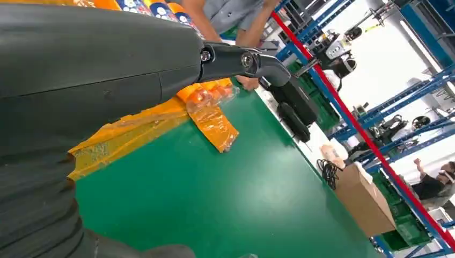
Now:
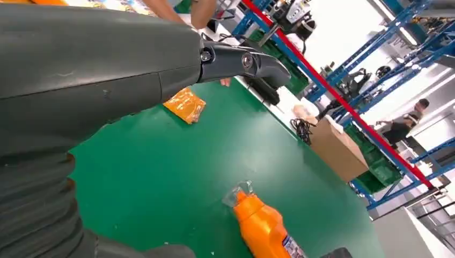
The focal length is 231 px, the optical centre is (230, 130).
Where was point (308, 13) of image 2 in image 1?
[349, 52]
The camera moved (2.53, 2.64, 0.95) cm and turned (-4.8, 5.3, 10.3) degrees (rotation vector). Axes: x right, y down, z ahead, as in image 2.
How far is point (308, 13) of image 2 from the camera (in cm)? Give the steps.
In image 1: (349, 52)
Lens distortion: small
Corrected for the turn = (349, 52) rotated by (4.8, -5.3, -10.3) degrees = (310, 15)
Shift in x = 310 - 308 = 2 px, too small to triangulate
Depth by eye: about 346.2 cm
